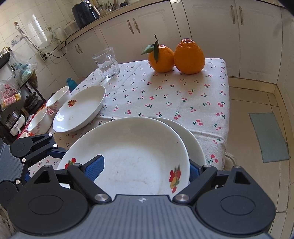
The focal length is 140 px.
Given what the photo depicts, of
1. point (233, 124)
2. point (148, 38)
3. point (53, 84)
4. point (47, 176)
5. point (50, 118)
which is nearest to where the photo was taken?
point (47, 176)

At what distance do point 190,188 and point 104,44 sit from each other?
151.0cm

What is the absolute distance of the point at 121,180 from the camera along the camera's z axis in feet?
0.503

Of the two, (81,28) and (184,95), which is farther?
(81,28)

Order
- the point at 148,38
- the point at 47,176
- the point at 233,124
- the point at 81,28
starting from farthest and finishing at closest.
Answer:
the point at 81,28, the point at 148,38, the point at 233,124, the point at 47,176

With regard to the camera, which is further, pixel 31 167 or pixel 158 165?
pixel 31 167

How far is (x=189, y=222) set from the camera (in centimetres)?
4.0

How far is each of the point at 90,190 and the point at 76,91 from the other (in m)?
0.533

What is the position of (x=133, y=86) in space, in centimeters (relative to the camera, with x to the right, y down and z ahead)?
(-2.5, -10.9, 36.7)

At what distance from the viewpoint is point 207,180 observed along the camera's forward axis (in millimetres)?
73

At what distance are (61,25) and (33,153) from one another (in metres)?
2.178

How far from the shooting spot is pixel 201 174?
8.3 cm

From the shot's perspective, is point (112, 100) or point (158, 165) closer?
point (158, 165)

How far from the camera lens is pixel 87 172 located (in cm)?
10.0

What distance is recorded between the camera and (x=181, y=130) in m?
0.166

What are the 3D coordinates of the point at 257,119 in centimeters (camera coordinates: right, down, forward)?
(80.7, -5.0, 70.9)

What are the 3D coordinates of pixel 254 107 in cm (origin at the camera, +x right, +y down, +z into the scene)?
(84.5, -14.3, 77.4)

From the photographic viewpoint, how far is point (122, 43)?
3.733 feet

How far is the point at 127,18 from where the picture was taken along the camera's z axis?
0.892 meters

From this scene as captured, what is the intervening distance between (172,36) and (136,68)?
72.8 centimetres

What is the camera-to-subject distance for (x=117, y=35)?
42.01 inches

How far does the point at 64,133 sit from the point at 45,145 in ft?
0.516

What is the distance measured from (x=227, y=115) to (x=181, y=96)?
10.6 cm
